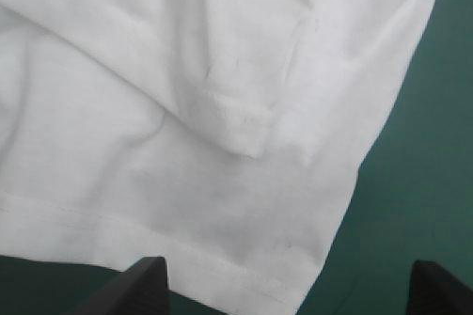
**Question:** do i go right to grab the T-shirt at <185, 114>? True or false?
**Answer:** False

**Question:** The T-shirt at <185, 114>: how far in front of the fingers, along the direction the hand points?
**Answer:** 8.0 centimetres

